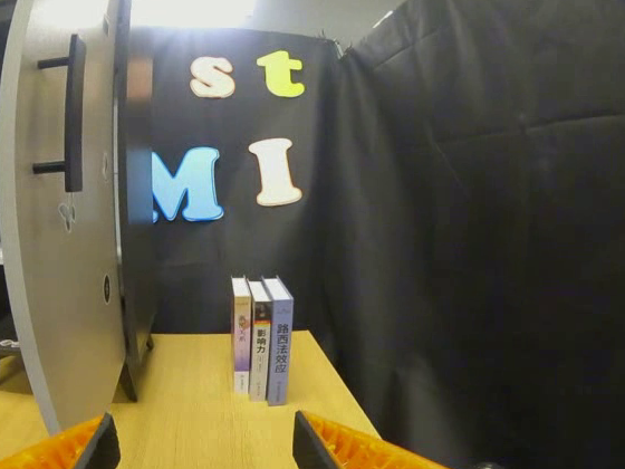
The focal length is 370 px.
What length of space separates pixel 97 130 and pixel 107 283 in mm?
243

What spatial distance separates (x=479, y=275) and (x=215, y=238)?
83.7 cm

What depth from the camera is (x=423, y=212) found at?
98.2 centimetres

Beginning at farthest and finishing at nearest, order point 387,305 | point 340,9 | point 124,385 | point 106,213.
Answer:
point 340,9 > point 387,305 > point 124,385 > point 106,213

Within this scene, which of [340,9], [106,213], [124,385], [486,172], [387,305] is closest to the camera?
[106,213]

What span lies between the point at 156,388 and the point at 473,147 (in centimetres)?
96.4

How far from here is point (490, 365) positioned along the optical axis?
700mm

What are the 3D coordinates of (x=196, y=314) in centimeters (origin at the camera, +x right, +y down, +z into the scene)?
(-38.5, 31.0, 114.0)

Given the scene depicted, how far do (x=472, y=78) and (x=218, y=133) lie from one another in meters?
0.895

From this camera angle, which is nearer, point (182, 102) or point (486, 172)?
point (486, 172)

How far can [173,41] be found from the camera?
118.2 cm

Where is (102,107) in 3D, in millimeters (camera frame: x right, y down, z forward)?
(-265, -202, 390)

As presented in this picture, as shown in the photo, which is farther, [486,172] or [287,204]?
[287,204]

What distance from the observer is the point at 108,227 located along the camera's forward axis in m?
0.448

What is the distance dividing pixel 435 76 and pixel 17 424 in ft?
4.492

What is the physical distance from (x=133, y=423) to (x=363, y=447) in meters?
0.613

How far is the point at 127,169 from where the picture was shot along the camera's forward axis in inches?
19.48

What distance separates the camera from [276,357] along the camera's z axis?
63.5 centimetres

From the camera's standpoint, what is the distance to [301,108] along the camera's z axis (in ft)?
4.441

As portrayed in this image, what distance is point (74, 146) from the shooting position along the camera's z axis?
0.196 metres

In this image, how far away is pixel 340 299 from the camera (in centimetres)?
124.1

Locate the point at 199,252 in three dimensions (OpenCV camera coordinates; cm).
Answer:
(-38.0, 7.0, 116.1)

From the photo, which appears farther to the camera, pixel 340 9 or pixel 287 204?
pixel 340 9
